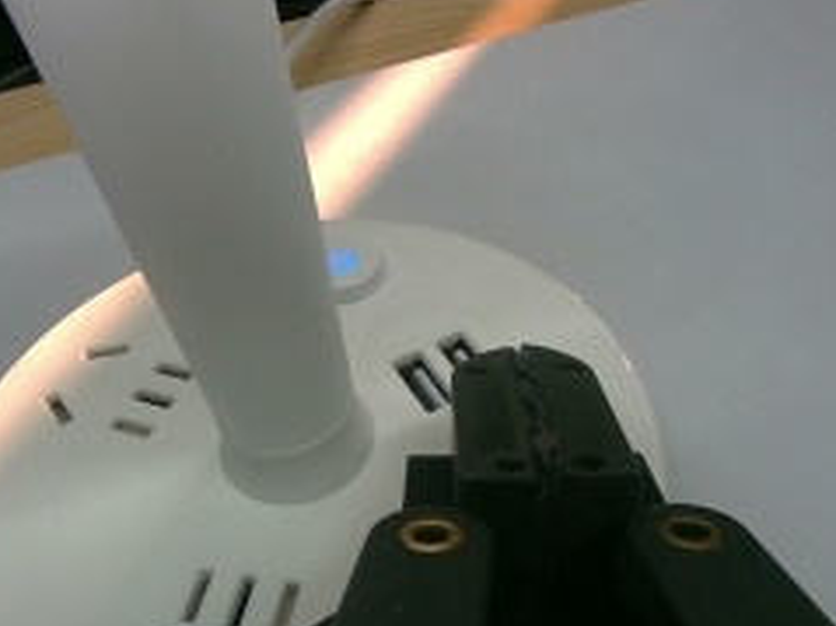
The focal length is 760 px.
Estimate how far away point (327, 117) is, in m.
0.242
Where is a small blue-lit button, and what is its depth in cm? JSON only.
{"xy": [351, 267], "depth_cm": 14.5}
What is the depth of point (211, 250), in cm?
8.2
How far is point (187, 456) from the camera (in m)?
0.120
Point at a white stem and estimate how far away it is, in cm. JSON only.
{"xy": [211, 232], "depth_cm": 8.0}
